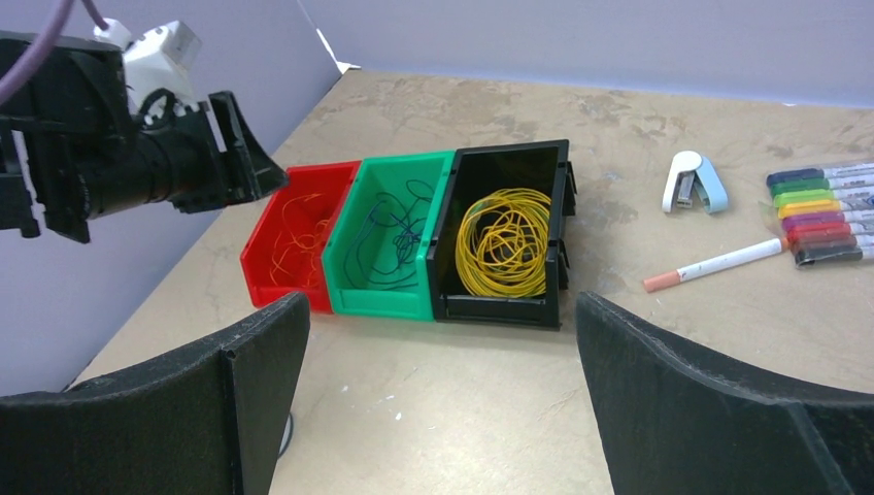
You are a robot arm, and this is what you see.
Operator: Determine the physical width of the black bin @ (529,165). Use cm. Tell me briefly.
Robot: Approximately 12.1 cm.
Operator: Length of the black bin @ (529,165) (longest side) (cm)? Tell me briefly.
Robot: Estimated 18.2 cm.
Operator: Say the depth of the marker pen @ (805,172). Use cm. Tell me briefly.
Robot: Its depth is about 40.4 cm.
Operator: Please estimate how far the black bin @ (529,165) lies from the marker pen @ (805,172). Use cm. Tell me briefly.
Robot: Around 25.0 cm, point to point.
